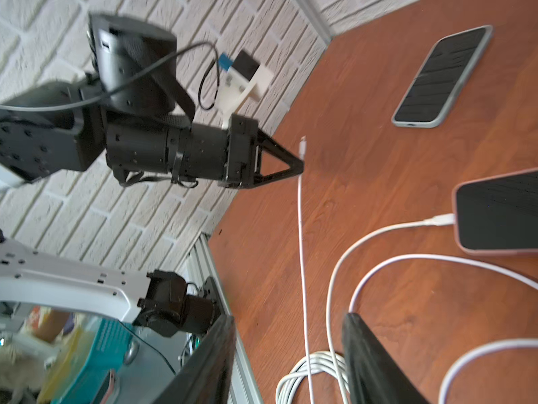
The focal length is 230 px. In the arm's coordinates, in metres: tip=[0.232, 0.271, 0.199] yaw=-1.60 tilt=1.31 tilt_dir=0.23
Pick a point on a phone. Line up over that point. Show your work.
Phone: at (426, 104)
Where the gripper would land: (440, 377)
Gap right in the image ≈ 0.104 m, after correcting for the viewing angle (in raw pixels, the point is left of the landing spot)
Gap up in the image ≈ 0.285 m
Image right, in the arm's axes = (cos(yaw), sin(yaw)) = (cos(-1.60), sin(-1.60)) = (-0.029, -1.000)
Image up, in the arm's axes = (-sin(yaw), cos(yaw)) = (1.000, -0.029)
Move = gap right * image right + gap up * image up = 0.104 * (-0.029, -1.000) + 0.285 * (1.000, -0.029) = (0.282, -0.112) m
New position = tip + move = (0.232, 0.271) + (0.282, -0.112) = (0.514, 0.159) m
Distance to move = sqrt(0.282^2 + (-0.112)^2) = 0.303 m
Lined up before the move (within 0.02 m)? 0.303 >= 0.02, so no
